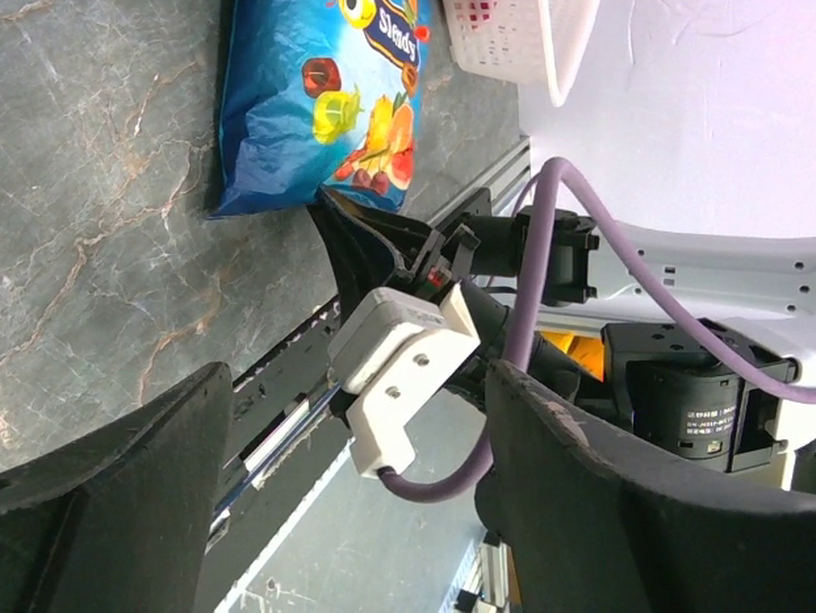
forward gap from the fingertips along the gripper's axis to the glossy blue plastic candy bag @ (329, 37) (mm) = 226
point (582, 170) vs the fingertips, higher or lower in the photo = higher
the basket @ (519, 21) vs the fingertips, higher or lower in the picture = higher
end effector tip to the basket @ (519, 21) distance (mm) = 435
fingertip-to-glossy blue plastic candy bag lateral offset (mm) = left by 15
